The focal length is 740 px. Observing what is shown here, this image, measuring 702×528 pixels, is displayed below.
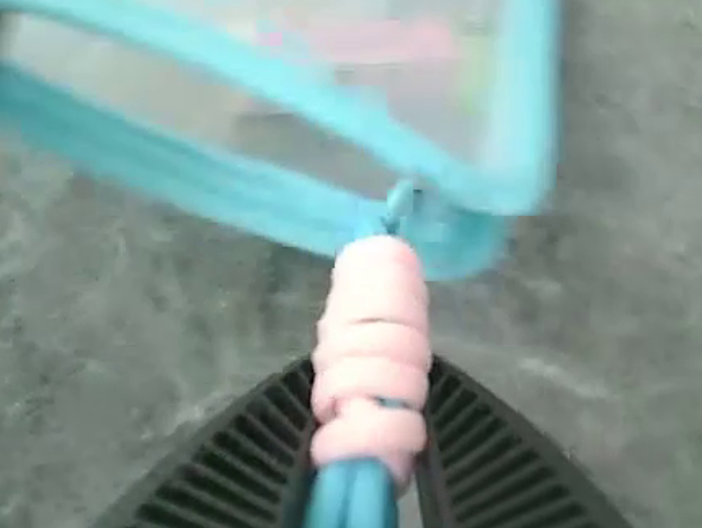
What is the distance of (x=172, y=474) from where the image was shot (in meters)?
0.097

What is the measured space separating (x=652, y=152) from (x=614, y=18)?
0.054 m

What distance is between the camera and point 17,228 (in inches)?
9.89

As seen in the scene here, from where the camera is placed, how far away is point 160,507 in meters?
0.091

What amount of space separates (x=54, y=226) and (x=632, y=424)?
19.9 cm

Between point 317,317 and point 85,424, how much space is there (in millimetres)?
77

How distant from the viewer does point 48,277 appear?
0.248 metres

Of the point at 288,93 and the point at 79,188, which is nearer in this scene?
the point at 288,93

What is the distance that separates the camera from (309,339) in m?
0.243

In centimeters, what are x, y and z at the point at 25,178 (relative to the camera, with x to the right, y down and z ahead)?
(-10.8, -2.8, 25.5)

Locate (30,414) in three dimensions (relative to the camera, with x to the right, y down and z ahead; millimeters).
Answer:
(-98, 46, 238)

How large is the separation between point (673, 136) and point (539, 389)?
0.104 meters

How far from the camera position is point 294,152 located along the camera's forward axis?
0.828 feet

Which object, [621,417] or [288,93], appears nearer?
[288,93]

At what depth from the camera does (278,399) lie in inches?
4.50

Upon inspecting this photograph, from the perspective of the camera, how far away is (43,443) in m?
0.236

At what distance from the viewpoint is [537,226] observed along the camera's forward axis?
0.821 feet

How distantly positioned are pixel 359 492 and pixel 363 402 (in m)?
0.013

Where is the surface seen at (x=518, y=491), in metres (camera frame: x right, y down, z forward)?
(0.021, 0.029, 0.095)

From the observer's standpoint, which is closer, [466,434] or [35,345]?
[466,434]

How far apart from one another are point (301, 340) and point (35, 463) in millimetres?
87
